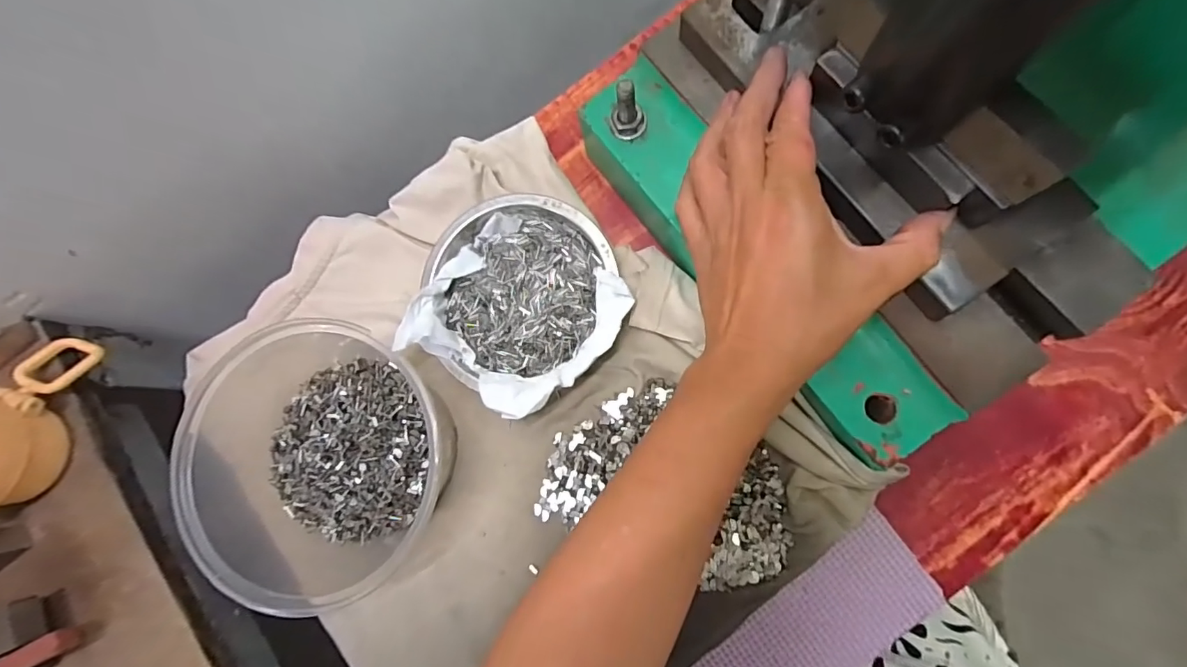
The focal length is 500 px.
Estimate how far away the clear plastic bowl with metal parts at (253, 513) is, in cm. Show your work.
Edge pixels: (311, 318), (311, 616)
Actual size ≈ 17.0 cm
Size in pixels = 616 - 318 = 298 px
Distance from the camera = focal length * actual size / size in pixels = 500 * 17.0 / 298 = 28.5 cm
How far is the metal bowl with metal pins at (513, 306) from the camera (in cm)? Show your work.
Edge pixels: (576, 208), (465, 385)
Actual size ≈ 12.8 cm
Size in pixels = sqrt((576 - 465)^2 + (385 - 208)^2) = 209 px
Distance from the camera = focal length * actual size / size in pixels = 500 * 12.8 / 209 = 30.6 cm
